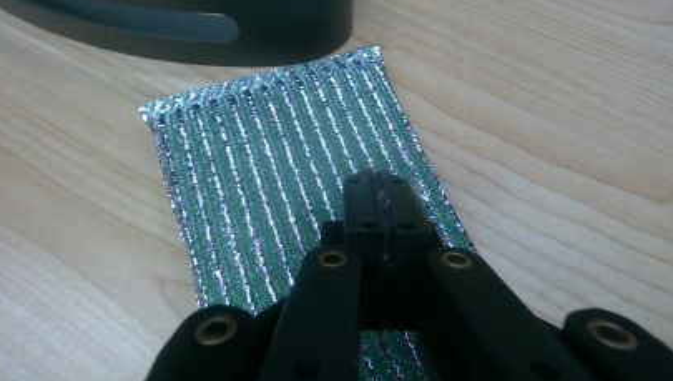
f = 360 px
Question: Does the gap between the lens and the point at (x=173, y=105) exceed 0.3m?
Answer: no

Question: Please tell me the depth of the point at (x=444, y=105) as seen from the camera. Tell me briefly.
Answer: Around 0.151m.

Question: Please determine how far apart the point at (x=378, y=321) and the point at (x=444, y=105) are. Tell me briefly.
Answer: Close to 0.101m.

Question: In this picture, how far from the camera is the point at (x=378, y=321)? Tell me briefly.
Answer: About 0.082m from the camera.

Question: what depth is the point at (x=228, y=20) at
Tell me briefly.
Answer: Around 0.143m.

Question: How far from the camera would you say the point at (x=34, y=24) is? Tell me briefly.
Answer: Depth: 0.156m.

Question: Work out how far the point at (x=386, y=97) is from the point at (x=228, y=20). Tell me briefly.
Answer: Around 0.070m.

